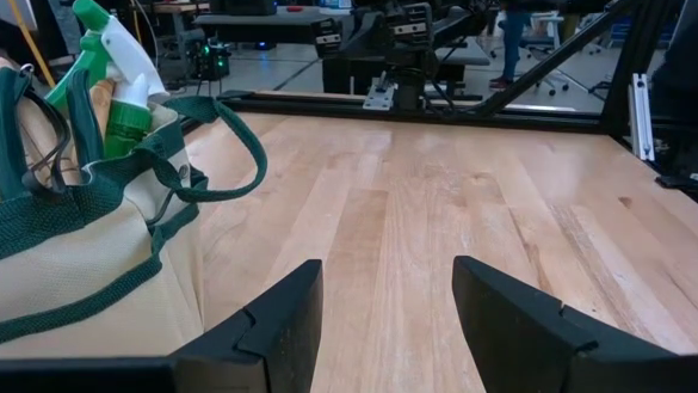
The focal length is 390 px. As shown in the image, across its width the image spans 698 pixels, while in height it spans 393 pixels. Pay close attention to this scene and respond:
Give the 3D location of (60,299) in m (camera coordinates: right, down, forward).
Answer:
(-0.122, 0.043, 0.160)

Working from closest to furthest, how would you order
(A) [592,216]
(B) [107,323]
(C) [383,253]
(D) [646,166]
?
(B) [107,323] < (C) [383,253] < (A) [592,216] < (D) [646,166]

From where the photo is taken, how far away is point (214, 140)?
0.630m

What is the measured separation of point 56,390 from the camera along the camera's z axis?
0.036 m

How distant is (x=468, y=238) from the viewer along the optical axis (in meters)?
0.395

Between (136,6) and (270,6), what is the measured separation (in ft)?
12.888

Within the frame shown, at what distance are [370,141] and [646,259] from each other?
1.294 feet

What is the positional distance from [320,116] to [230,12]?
55.7 centimetres

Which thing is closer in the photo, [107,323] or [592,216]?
[107,323]

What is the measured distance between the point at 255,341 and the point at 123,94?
279 millimetres

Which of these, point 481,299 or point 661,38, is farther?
point 661,38

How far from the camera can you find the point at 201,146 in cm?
60.8

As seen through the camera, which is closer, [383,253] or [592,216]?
[383,253]

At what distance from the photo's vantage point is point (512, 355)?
7.4 centimetres

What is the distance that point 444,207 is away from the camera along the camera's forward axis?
0.449 m

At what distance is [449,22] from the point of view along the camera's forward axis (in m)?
0.593

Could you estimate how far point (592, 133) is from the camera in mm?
690

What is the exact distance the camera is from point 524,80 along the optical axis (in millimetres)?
668

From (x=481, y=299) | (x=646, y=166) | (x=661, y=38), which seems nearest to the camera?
(x=481, y=299)

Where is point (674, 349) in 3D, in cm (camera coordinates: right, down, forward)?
(23.4, 11.0, 27.2)

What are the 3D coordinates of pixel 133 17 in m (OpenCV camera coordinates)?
(-2.366, -1.959, 4.224)

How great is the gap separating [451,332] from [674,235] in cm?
29.7

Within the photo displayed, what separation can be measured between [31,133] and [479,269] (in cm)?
22.8
